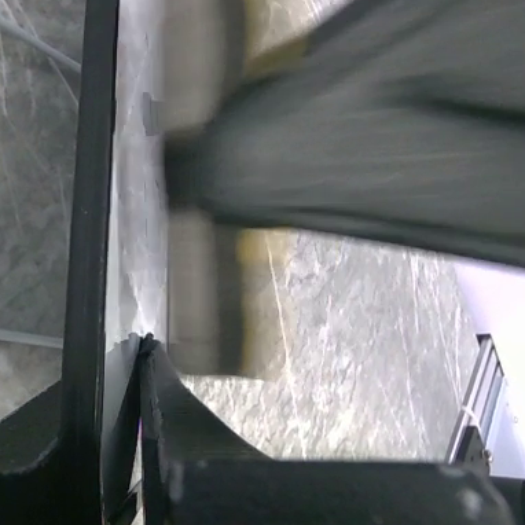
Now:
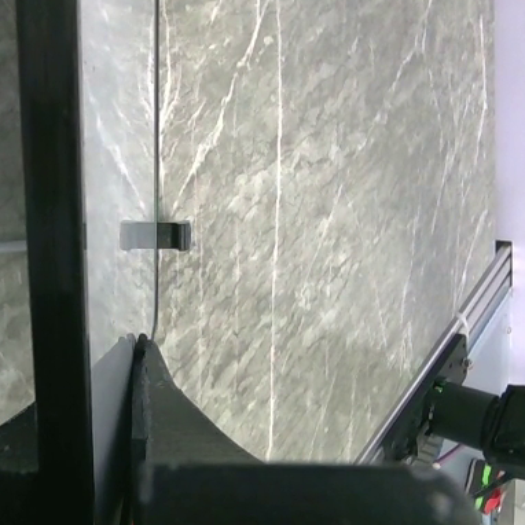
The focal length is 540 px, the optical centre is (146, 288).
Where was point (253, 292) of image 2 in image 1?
[276, 398]
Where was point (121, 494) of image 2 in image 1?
on the gripper
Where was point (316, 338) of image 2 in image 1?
[341, 440]
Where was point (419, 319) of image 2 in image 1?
[429, 414]
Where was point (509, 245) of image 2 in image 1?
[489, 337]
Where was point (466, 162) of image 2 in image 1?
[429, 267]
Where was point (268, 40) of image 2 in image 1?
hidden
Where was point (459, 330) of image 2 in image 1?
[469, 422]
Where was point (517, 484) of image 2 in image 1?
out of view
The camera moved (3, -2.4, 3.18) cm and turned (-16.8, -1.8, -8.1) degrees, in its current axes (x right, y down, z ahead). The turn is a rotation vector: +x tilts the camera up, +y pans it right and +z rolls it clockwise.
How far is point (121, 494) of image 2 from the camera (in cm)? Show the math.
In image 1: it moves with the camera, so can't triangulate
Depth by eye ≈ 4.2 cm
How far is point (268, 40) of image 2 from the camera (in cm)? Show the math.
In image 1: hidden, so can't triangulate
Depth by eye ≈ 32.6 cm
